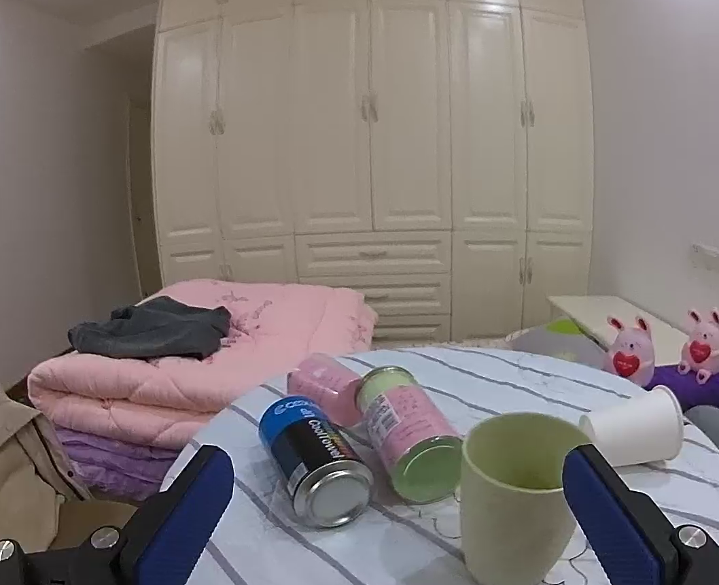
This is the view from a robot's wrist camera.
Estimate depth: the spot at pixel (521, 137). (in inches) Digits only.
75.6
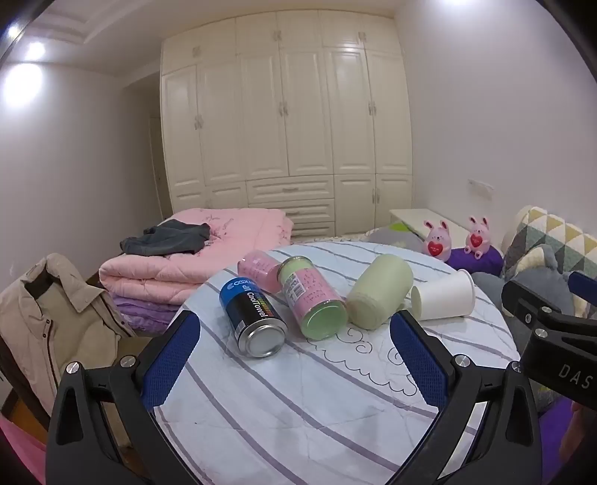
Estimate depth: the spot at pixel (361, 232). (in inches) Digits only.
85.0
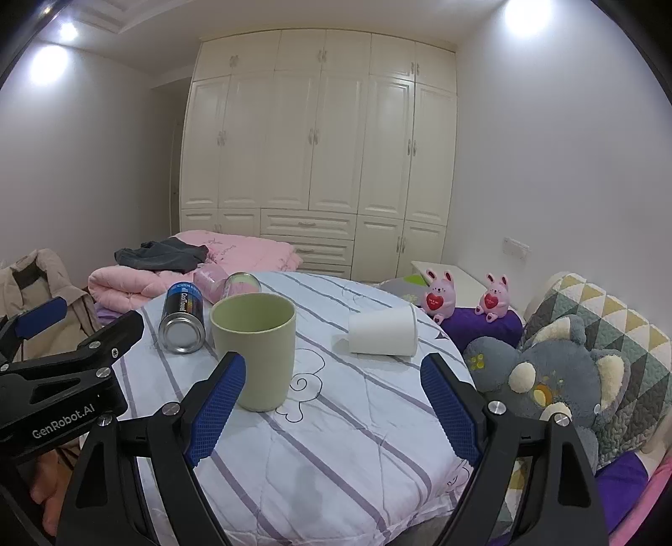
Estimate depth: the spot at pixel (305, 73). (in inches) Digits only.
61.8
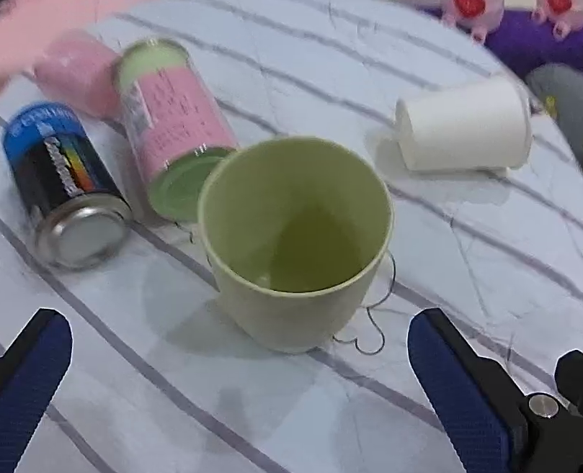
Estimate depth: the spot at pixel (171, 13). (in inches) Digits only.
16.9
